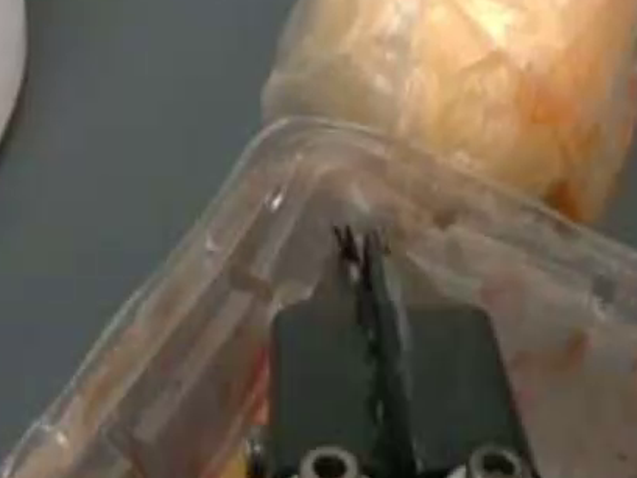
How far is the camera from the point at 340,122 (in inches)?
6.42

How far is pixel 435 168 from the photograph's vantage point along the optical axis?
15.8cm

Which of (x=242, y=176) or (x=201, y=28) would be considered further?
(x=201, y=28)

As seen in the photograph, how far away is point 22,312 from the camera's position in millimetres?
178

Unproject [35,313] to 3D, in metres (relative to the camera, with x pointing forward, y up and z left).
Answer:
(0.177, -0.013, 0.067)

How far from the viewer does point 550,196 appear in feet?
0.535

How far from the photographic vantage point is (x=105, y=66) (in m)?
0.228

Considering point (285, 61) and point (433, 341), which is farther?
point (285, 61)

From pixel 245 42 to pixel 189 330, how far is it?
0.092m

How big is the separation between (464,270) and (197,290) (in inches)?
2.34

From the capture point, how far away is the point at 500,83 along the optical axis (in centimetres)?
15.6

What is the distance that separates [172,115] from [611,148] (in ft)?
0.383

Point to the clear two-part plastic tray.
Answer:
(547, 354)

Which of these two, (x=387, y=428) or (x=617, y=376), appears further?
(x=617, y=376)

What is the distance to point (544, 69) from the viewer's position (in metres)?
0.155

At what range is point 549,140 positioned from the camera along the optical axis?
158 millimetres

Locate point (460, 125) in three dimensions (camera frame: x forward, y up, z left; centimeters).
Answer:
(15.8, 1.8, -2.9)

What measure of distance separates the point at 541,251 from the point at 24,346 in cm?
11.8
